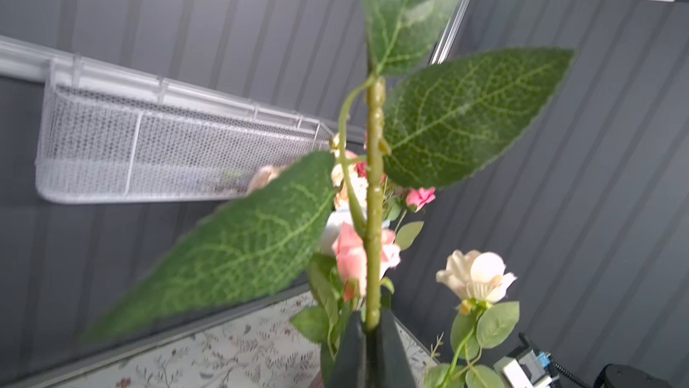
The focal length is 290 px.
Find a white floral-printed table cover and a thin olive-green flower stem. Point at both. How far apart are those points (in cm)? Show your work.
White floral-printed table cover: at (238, 371), depth ~ 56.5 cm
Thin olive-green flower stem: at (373, 291), depth ~ 8.5 cm
Gap across the image ~ 43.4 cm
Depth gap = 56.5 - 8.5 = 48.0 cm
Distance = sqrt(gap across the image**2 + depth gap**2) = sqrt(43.4**2 + 48.0**2) = 64.7 cm
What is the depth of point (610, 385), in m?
0.32
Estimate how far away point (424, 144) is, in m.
0.08
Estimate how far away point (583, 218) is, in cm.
64.8
